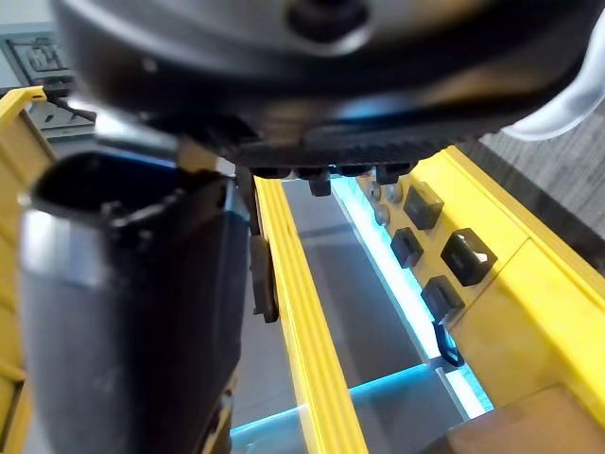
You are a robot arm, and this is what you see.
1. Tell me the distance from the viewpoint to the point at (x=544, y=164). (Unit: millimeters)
761 mm
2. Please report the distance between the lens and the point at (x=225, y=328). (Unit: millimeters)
69 mm
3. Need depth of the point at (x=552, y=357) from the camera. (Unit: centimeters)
58.7 cm
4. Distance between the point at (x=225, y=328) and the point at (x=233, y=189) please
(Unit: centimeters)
3.4 cm
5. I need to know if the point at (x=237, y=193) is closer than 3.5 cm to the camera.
No
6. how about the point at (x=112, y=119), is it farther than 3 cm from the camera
Yes
